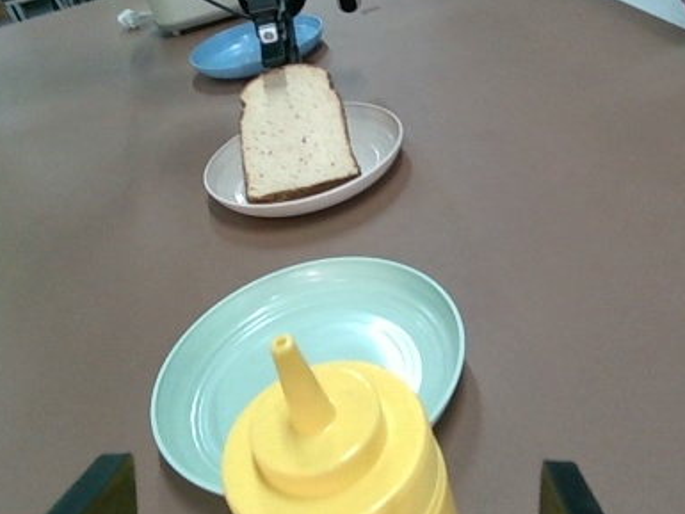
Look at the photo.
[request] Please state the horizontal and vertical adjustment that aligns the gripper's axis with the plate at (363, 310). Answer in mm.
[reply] 5mm to the left, then 35mm down.
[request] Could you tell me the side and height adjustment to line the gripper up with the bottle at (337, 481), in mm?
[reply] 2mm to the left, then 5mm down.
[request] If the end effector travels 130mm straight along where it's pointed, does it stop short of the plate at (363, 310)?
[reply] Yep.
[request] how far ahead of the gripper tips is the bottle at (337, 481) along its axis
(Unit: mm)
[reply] 7mm.
